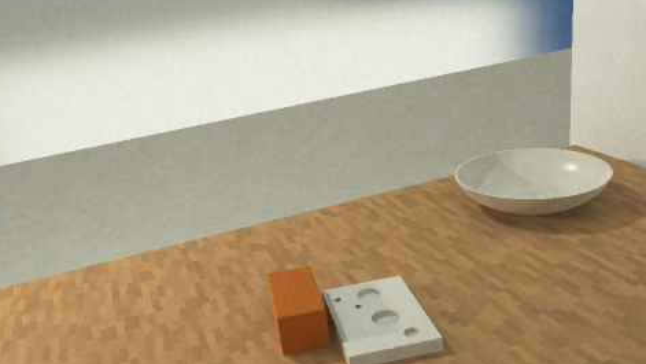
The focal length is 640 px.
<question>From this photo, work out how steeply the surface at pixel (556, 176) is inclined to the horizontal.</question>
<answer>about 32°</answer>
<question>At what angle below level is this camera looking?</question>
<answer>about 20°</answer>
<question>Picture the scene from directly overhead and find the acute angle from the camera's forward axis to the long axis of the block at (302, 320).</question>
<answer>about 8°</answer>
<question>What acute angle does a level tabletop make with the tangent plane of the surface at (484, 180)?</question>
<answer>about 36°</answer>
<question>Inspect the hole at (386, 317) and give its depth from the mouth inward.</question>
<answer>about 5mm</answer>
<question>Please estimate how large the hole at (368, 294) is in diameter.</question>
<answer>about 23mm</answer>
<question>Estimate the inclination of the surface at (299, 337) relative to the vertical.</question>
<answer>about 0°</answer>
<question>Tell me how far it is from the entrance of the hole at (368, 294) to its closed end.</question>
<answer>about 5mm</answer>
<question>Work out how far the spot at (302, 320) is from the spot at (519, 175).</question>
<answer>about 457mm</answer>
